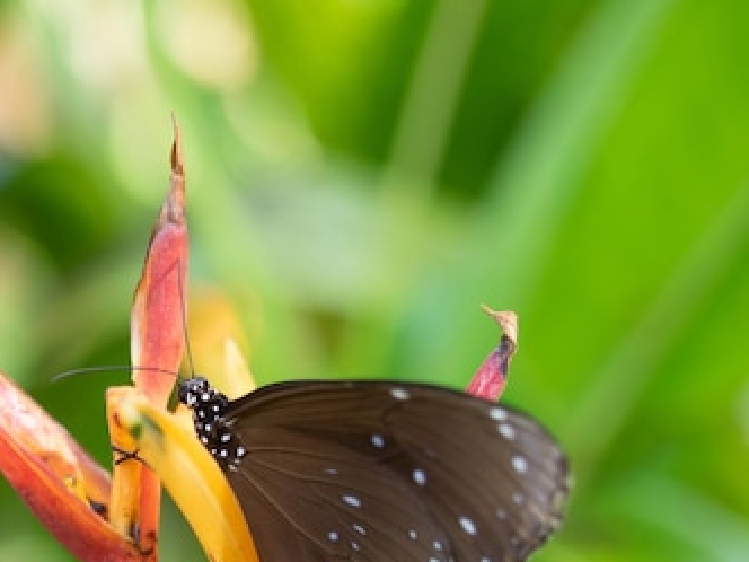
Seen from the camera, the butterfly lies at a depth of 352 millimetres.
